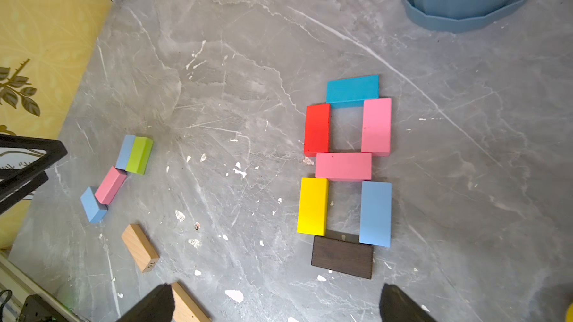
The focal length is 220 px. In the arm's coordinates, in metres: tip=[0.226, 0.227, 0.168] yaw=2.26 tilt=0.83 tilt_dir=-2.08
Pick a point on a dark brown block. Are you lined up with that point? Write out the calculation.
Dark brown block: at (342, 258)
Where the gripper would land if lowered straight down: (324, 266)
Error right in the image ≈ 0.018 m
Error up in the image ≈ 0.008 m
Image right, in the arm's axes = (cos(yaw), sin(yaw)) = (cos(2.26), sin(2.26)) = (-0.636, 0.772)
Image up, in the arm's axes = (-sin(yaw), cos(yaw)) = (-0.772, -0.636)
Move = error right × image right + error up × image up = 0.018 × (-0.636, 0.772) + 0.008 × (-0.772, -0.636) = (-0.018, 0.009) m
Target = tip + move = (0.226, 0.227) + (-0.018, 0.009) = (0.208, 0.236) m
Distance to move = √((-0.018)² + 0.009²) = 0.02012 m
Lined up (within 0.02 m)? 0.02012 ≥ 0.02, so no
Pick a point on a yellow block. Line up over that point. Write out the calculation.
Yellow block: at (313, 206)
Where the gripper would land if lowered straight down: (324, 266)
Error right in the image ≈ -0.008 m
Error up in the image ≈ 0.057 m
Image right, in the arm's axes = (cos(yaw), sin(yaw)) = (cos(2.26), sin(2.26)) = (-0.636, 0.772)
Image up, in the arm's axes = (-sin(yaw), cos(yaw)) = (-0.772, -0.636)
Move = error right × image right + error up × image up = -0.008 × (-0.636, 0.772) + 0.057 × (-0.772, -0.636) = (-0.039, -0.042) m
Target = tip + move = (0.226, 0.227) + (-0.039, -0.042) = (0.187, 0.185) m
Distance to move = √((-0.039)² + (-0.042)²) = 0.057 m
Already lined up (within 0.02 m)? 0.057 ≥ 0.02, so no
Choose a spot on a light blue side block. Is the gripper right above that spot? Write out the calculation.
Light blue side block: at (374, 213)
Where the gripper would land if lowered straight down: (324, 266)
Error right in the image ≈ 0.053 m
Error up in the image ≈ 0.048 m
Image right, in the arm's axes = (cos(yaw), sin(yaw)) = (cos(2.26), sin(2.26)) = (-0.636, 0.772)
Image up, in the arm's axes = (-sin(yaw), cos(yaw)) = (-0.772, -0.636)
Move = error right × image right + error up × image up = 0.053 × (-0.636, 0.772) + 0.048 × (-0.772, -0.636) = (-0.071, 0.010) m
Target = tip + move = (0.226, 0.227) + (-0.071, 0.010) = (0.155, 0.237) m
Distance to move = √((-0.071)² + 0.010²) = 0.072 m
Lined up (within 0.02 m)? 0.072 ≥ 0.02, so no
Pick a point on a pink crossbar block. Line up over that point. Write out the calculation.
Pink crossbar block: at (342, 166)
Where the gripper would land if lowered straight down: (324, 266)
Error right in the image ≈ 0.026 m
Error up in the image ≈ 0.099 m
Image right, in the arm's axes = (cos(yaw), sin(yaw)) = (cos(2.26), sin(2.26)) = (-0.636, 0.772)
Image up, in the arm's axes = (-sin(yaw), cos(yaw)) = (-0.772, -0.636)
Move = error right × image right + error up × image up = 0.026 × (-0.636, 0.772) + 0.099 × (-0.772, -0.636) = (-0.093, -0.043) m
Target = tip + move = (0.226, 0.227) + (-0.093, -0.043) = (0.133, 0.184) m
Distance to move = √((-0.093)² + (-0.043)²) = 0.102 m
Already lined up (within 0.02 m)? 0.102 ≥ 0.02, so no
